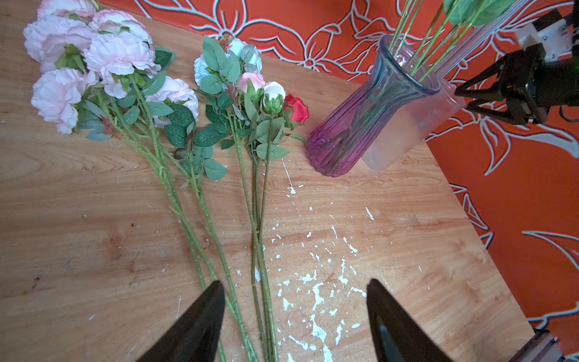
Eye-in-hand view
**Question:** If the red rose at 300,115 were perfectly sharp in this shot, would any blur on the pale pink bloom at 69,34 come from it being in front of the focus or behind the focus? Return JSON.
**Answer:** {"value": "in front of the focus"}

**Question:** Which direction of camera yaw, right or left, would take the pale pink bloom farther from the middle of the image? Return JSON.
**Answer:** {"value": "right"}

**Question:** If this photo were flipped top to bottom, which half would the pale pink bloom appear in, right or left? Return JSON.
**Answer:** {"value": "left"}

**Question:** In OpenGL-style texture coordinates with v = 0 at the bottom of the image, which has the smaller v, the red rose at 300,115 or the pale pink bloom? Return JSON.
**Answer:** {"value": "the red rose"}

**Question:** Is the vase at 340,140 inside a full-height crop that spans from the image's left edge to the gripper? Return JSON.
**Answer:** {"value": "no"}

